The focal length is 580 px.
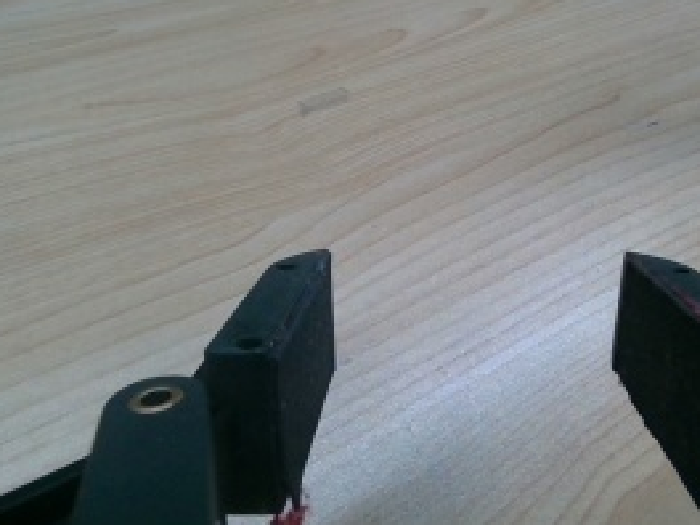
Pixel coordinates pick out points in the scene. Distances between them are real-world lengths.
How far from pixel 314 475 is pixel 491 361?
5.2 centimetres

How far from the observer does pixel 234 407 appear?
0.07 metres

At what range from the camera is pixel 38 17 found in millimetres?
279

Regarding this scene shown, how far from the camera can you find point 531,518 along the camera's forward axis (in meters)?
0.12

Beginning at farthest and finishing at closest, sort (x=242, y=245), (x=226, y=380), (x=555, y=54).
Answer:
1. (x=555, y=54)
2. (x=242, y=245)
3. (x=226, y=380)

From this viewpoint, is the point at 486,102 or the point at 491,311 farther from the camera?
the point at 486,102

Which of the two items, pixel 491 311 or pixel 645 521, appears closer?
pixel 645 521

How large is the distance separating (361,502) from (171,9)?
25.2cm

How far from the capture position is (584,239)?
172 mm

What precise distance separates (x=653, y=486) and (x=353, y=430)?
0.224 feet

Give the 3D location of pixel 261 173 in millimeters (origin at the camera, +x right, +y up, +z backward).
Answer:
(-29, 30, -199)

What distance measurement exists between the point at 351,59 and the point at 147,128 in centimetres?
8.9

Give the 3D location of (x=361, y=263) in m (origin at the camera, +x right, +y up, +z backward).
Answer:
(0.004, 0.000, -0.169)

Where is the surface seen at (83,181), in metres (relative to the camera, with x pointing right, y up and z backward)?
(-0.086, 0.026, -0.198)

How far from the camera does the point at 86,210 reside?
189 mm

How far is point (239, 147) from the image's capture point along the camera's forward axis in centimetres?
20.9

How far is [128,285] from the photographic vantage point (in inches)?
6.59

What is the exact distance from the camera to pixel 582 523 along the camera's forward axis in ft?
0.38

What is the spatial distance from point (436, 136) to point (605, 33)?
0.13 meters

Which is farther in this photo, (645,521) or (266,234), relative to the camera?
(266,234)

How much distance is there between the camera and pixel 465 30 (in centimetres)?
26.8

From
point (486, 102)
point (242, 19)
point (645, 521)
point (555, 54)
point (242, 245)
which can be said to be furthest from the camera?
point (242, 19)

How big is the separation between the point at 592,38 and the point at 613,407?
0.20 meters
